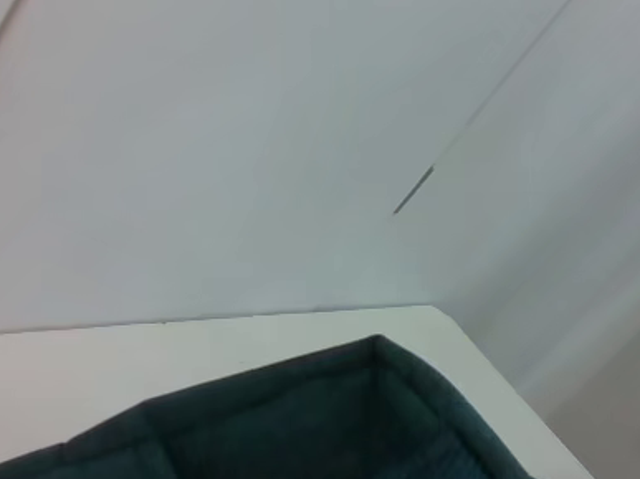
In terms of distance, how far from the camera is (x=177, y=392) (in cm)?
54.7

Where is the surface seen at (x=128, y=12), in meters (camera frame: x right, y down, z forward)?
(-0.079, -0.094, 0.427)

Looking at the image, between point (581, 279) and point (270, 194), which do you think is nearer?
point (270, 194)

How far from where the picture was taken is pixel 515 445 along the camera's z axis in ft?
2.71

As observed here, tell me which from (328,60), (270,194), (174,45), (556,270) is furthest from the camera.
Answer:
(556,270)

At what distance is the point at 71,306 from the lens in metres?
0.57

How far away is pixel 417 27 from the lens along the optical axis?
0.57 metres

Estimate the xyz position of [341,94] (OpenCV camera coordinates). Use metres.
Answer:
(0.012, -0.082, 0.575)

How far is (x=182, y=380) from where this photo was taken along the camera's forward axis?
0.61 m

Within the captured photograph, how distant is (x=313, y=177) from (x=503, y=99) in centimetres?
16.9

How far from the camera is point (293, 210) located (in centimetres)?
64.4

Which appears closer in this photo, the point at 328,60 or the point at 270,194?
the point at 328,60

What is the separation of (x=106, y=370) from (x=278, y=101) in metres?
0.18

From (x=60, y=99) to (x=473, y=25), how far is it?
27.1 centimetres

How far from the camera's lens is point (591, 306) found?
4.477ft

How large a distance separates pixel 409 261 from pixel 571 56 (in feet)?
0.70

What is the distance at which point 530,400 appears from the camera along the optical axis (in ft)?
5.27

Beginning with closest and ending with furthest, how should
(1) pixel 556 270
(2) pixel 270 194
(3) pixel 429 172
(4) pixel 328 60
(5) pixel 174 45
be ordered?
(5) pixel 174 45 → (4) pixel 328 60 → (2) pixel 270 194 → (3) pixel 429 172 → (1) pixel 556 270

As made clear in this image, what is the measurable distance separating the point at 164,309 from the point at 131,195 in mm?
133

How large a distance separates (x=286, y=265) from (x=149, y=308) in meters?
0.11

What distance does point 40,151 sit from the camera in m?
0.46

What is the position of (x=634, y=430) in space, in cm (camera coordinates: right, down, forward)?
(53.8, 32.8, 170.5)
